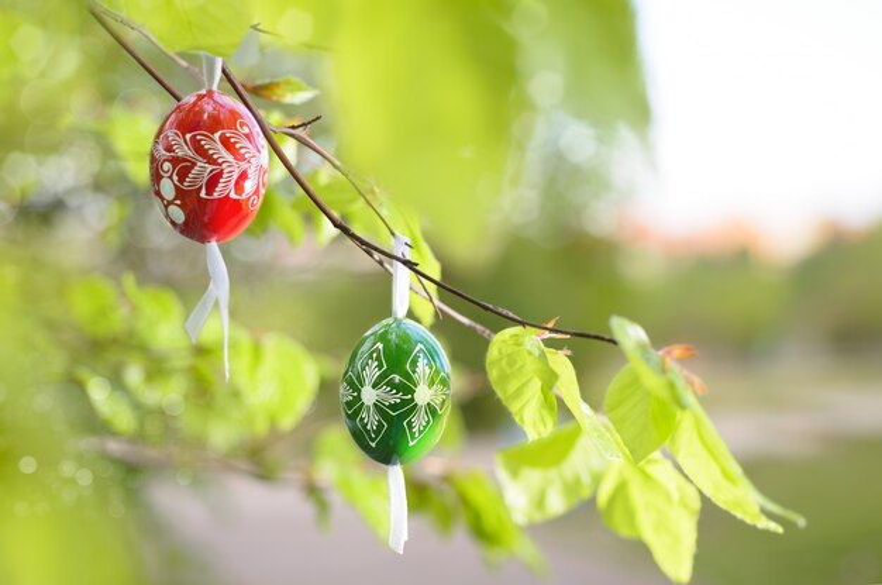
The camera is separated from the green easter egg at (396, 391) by 556 mm.
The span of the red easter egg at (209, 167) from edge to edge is 44 mm.
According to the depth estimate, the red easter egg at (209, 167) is 533 mm from the camera.
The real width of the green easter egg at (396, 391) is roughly 44 mm.
